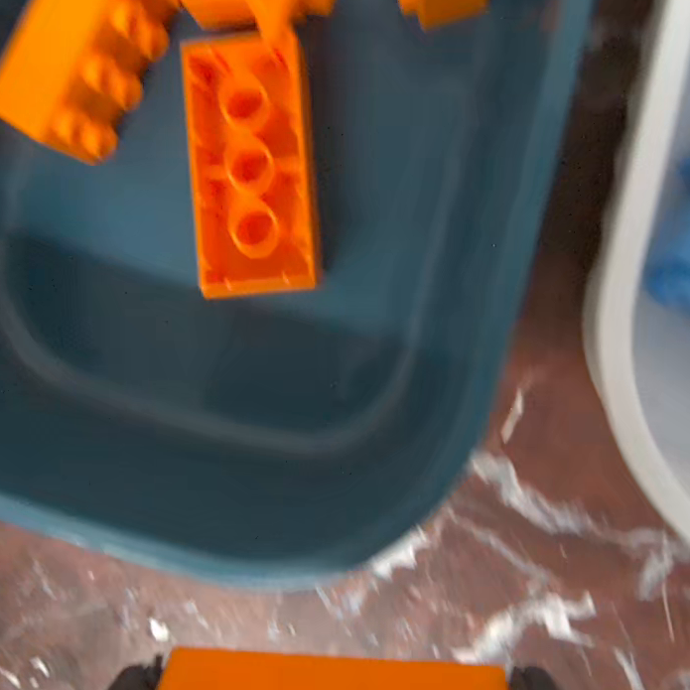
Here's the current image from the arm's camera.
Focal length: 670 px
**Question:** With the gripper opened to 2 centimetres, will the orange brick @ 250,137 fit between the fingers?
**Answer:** no

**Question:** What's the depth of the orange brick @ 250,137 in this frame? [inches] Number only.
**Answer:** 7.3

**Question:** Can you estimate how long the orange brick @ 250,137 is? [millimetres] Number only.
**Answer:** 65

